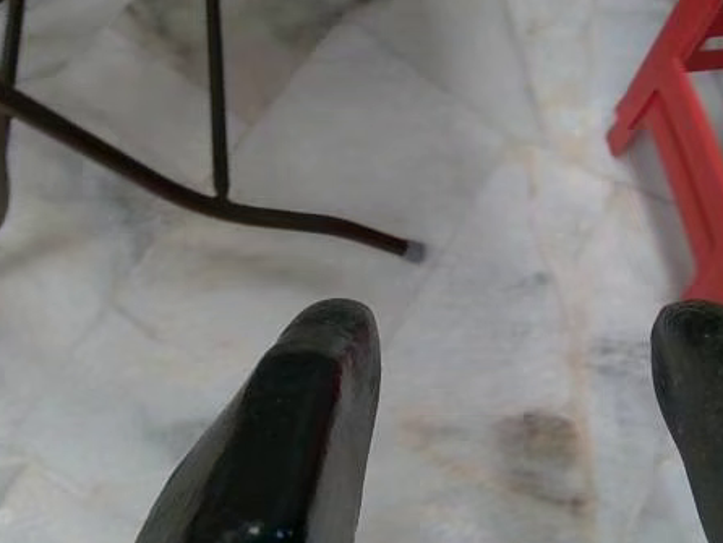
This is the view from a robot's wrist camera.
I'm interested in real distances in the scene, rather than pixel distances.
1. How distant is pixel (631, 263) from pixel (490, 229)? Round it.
around 0.18m
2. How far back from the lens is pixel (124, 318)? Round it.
around 0.83m
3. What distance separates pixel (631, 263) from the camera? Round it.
around 0.78m
